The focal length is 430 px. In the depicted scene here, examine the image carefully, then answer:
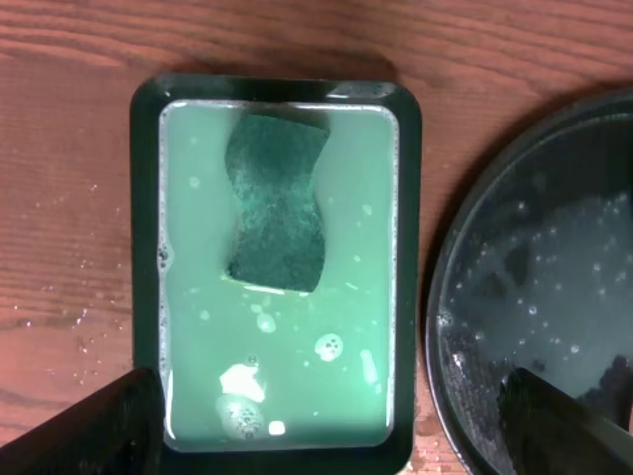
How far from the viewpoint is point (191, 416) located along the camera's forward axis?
31.5 centimetres

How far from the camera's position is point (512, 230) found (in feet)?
1.05

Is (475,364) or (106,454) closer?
(106,454)

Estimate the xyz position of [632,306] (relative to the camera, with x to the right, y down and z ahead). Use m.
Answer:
(0.252, 0.055, 0.330)

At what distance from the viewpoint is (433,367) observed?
12.34 inches

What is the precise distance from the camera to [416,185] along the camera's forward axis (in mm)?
305

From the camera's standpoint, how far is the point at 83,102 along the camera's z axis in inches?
12.13

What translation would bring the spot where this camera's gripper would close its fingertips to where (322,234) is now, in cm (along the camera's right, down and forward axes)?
(0.2, -3.6, 21.9)

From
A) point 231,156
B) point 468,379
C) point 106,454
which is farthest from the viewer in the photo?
point 468,379

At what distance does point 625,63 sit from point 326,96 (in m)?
0.24

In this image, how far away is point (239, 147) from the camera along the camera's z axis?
0.29m

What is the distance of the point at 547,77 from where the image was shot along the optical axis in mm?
325

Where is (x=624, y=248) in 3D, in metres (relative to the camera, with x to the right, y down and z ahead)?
(0.244, 0.009, 0.328)

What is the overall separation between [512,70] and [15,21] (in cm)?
36.2

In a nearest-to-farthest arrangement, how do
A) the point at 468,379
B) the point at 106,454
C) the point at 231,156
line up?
the point at 106,454, the point at 231,156, the point at 468,379

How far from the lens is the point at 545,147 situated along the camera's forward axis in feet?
1.05

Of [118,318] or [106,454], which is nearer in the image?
[106,454]

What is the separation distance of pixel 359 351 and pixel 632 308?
0.22 metres

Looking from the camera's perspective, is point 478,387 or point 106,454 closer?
point 106,454

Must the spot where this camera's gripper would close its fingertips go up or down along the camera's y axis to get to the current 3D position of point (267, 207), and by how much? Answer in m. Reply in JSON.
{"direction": "up", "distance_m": 0.054}

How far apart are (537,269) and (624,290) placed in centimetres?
7.7

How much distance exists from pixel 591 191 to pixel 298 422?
0.940ft

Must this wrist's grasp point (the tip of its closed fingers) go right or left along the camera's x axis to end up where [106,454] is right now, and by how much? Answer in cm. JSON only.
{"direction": "left", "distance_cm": 4.0}

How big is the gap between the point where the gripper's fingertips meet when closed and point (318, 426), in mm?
249

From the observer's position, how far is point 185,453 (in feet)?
1.03

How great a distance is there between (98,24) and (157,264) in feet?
0.57

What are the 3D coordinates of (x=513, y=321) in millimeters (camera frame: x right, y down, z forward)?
(152, 65, 324)
